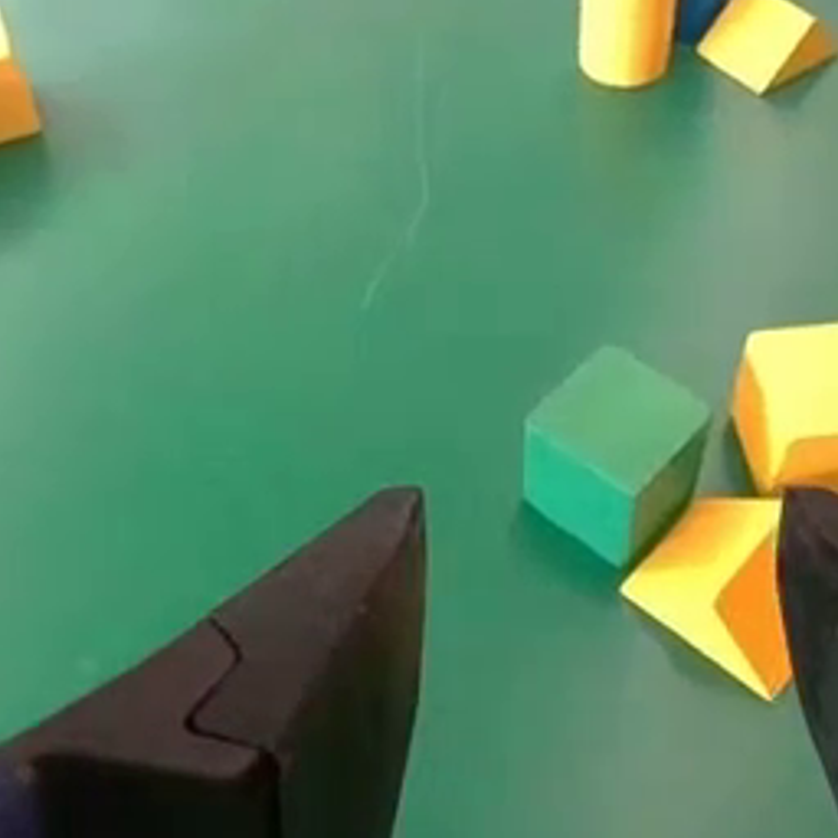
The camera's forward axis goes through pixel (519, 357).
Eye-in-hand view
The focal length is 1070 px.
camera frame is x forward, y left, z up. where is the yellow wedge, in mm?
(212, -41, -47)
